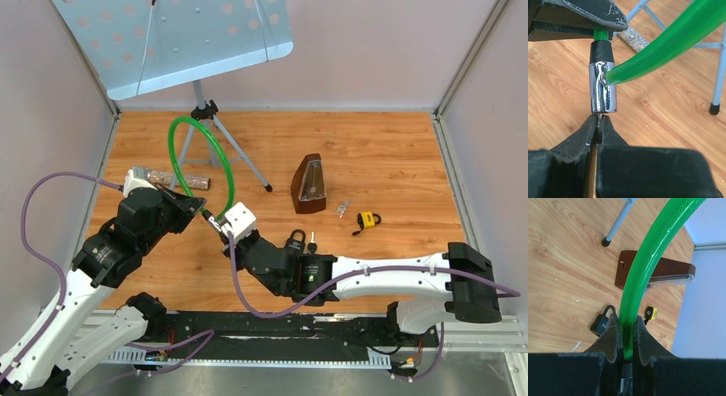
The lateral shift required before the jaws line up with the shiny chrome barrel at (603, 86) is 6mm to the right.
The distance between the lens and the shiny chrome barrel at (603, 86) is 125mm.
